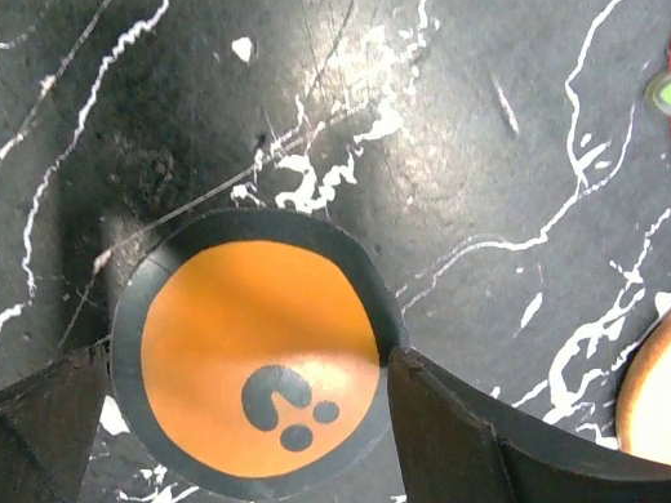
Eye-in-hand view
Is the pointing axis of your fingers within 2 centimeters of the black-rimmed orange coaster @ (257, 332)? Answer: yes
